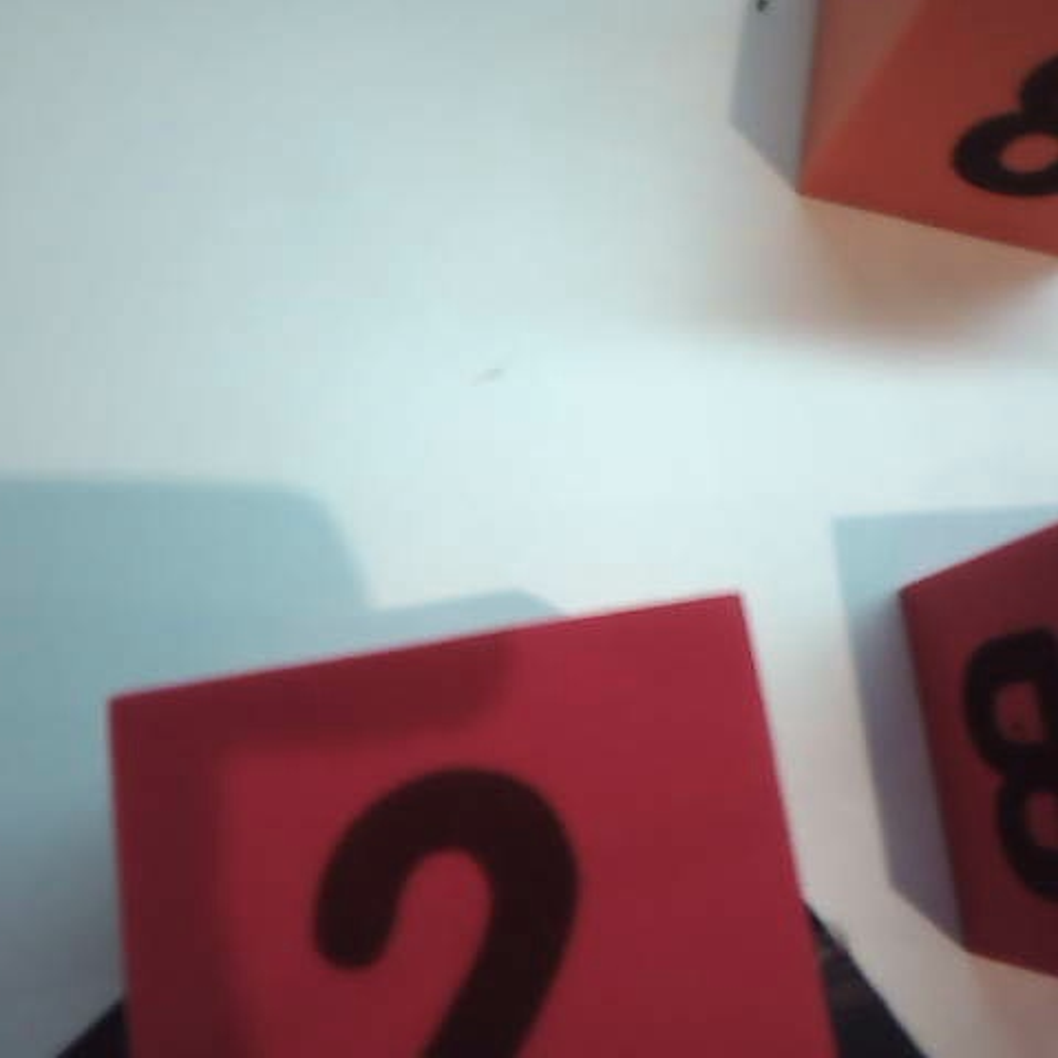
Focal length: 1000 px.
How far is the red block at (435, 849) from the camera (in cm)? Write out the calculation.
True span ≈ 4.9 cm
Edge pixels: (122, 869), (783, 827)
Span in pixels = √((783 − 122)² + (869 − 827)²) = 662 px
Depth = focal length × true span ÷ span in pixels = 1000 × 4.9 ÷ 662 = 7.4 cm
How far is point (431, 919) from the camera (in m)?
0.075
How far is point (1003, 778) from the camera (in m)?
0.124
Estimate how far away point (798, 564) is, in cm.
14.5
